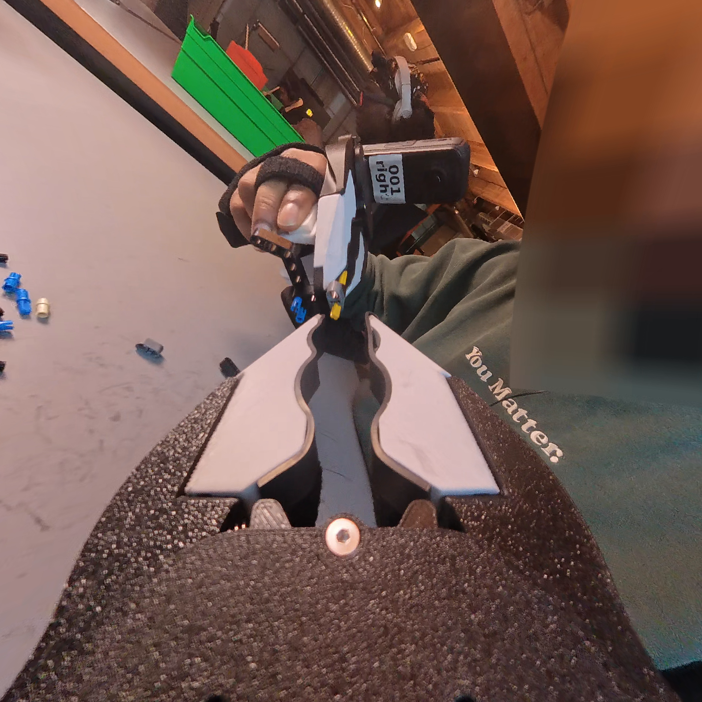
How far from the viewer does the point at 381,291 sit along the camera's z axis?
0.474 meters

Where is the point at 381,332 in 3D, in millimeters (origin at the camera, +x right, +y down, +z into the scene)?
(12, -8, 120)

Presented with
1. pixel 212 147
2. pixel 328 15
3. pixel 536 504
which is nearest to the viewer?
pixel 536 504

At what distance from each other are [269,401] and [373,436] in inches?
1.27

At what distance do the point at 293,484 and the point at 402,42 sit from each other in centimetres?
700.7

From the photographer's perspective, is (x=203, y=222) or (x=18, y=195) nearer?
(x=18, y=195)

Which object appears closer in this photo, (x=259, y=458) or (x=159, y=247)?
(x=259, y=458)

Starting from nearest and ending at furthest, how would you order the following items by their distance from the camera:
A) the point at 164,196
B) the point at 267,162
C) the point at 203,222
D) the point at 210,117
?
the point at 267,162 < the point at 164,196 < the point at 203,222 < the point at 210,117

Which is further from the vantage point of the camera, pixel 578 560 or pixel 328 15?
pixel 328 15

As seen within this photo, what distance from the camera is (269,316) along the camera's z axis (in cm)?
36.8

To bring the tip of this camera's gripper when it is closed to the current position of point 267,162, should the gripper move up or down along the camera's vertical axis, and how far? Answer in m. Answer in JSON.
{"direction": "up", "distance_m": 0.111}

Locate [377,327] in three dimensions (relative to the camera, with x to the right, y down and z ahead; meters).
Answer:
(0.011, -0.010, 0.123)

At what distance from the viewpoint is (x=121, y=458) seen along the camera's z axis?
0.154m

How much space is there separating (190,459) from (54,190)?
1.027 ft

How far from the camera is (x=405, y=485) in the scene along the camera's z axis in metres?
0.069

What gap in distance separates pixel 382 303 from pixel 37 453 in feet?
1.343

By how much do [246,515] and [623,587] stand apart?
10.96 inches

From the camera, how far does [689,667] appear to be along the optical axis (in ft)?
0.621

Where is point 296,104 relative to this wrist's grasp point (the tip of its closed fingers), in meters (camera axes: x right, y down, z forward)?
(-0.744, -3.360, 3.884)

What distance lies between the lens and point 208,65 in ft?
1.836

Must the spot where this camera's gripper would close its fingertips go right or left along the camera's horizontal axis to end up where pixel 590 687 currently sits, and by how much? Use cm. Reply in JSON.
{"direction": "right", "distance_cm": 3.1}

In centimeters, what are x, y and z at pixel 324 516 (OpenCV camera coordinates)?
(-2.0, 12.7, 22.6)

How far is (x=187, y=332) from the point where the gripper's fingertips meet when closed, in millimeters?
167

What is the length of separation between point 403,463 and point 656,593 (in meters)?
0.259

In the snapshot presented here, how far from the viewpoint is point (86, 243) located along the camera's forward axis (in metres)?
0.231

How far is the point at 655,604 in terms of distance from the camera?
0.190 meters

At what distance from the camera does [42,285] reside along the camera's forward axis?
0.184m
